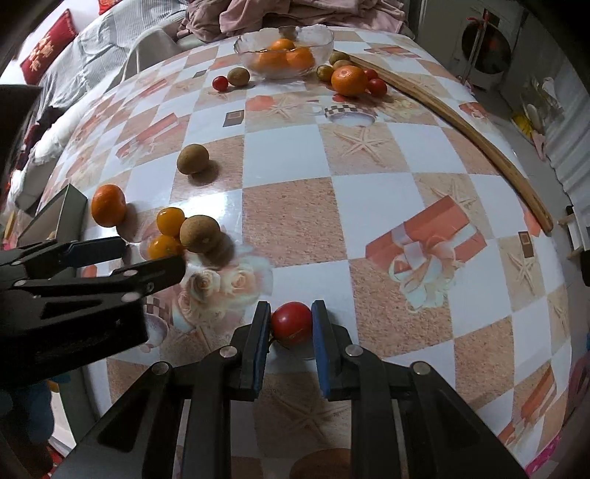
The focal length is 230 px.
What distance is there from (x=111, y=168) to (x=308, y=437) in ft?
1.082

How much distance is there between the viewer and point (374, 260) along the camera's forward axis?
0.135 meters

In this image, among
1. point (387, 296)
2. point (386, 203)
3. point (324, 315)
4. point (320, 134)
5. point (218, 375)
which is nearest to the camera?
point (218, 375)

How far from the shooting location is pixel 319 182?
15.8cm

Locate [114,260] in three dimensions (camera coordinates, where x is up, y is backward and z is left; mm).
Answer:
(-8, -157, 154)

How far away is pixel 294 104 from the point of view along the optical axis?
0.635 feet

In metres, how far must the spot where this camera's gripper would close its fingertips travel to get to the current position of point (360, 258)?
0.054

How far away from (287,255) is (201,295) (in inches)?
2.46

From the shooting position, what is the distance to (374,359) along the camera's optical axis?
71mm

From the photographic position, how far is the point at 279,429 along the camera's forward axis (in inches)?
4.18

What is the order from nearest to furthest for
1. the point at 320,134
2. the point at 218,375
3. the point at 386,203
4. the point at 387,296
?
1. the point at 218,375
2. the point at 387,296
3. the point at 386,203
4. the point at 320,134

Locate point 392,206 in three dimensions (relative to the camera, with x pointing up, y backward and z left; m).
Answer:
(0.032, -0.146, -0.072)

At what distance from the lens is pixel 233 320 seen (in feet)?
0.433

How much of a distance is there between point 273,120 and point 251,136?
1.13 inches

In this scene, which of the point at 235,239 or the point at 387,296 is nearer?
the point at 387,296

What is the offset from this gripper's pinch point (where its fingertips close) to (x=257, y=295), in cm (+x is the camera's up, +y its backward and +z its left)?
(1.0, -0.6, 2.1)

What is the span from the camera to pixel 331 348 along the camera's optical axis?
8.0cm

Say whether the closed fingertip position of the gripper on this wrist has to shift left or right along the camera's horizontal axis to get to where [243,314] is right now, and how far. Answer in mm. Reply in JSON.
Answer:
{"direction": "left", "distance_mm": 29}

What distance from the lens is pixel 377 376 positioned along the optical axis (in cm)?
6.3

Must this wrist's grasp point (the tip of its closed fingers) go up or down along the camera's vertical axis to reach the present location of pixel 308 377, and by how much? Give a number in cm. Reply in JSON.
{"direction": "down", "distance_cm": 3.6}

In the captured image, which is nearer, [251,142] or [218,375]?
[218,375]

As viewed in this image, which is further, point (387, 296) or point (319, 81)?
point (319, 81)

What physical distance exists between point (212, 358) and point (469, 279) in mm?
165

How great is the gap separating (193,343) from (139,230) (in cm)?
10.6

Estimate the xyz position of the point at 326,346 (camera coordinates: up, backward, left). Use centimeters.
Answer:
(-3.7, -8.2, -1.4)

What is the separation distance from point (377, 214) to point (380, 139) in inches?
3.08

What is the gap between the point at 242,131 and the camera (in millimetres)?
186
